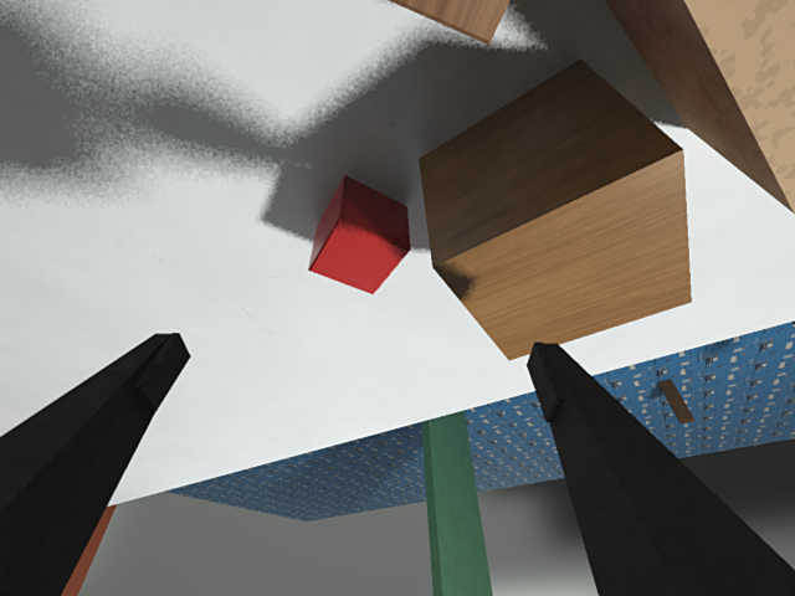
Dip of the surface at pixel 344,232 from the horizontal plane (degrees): 0°
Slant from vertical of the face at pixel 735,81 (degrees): 89°
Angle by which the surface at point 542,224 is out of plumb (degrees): 89°
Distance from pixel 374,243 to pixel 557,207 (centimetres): 6 cm
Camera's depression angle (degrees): 41°
